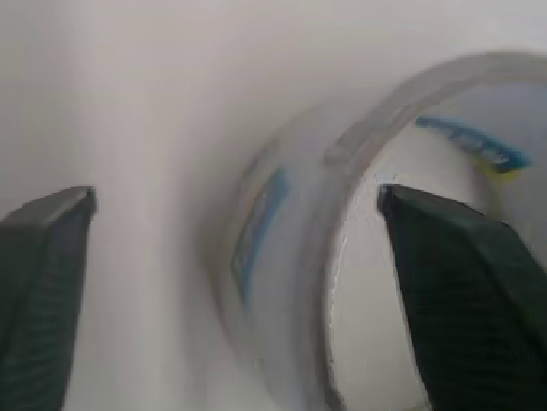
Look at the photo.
closer one? the spot at (x=155, y=389) / the tape roll seen at (x=301, y=262)
the tape roll seen at (x=301, y=262)
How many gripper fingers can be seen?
Two gripper fingers can be seen.
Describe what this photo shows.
A blurry close-up shows a clear, ring-shaped object that looks like a roll of tape, resting on a pale surface. It has blue markings, with a touch of yellow on the inside. Dark gripper fingers come in from the left and right edges, and the right one reaches over the ring's hollow middle.
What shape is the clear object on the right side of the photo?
It is round and hollow, like a ring or short cylinder.
